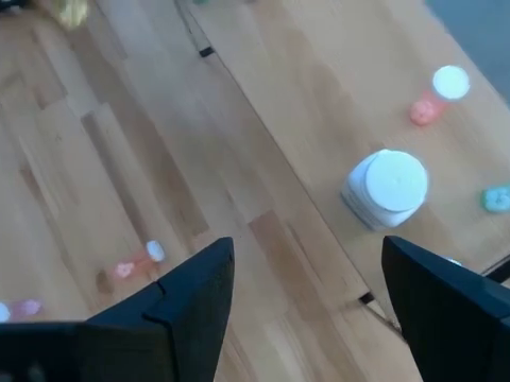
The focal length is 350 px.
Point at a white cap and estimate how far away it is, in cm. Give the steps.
Pixel: (395, 179)
Edges: (367, 174), (427, 189)
Size in the image = √((427 - 367)² + (189 - 174)²) = 62 px
Real size ≈ 3.8 cm
Distance = focal length × real size / size in the image = 350 × 3.8 / 62 = 21.5 cm
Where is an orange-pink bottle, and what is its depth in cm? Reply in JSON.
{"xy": [449, 79], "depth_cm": 25.1}
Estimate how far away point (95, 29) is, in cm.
50.2
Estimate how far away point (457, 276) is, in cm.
7.6
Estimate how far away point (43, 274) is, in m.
0.440
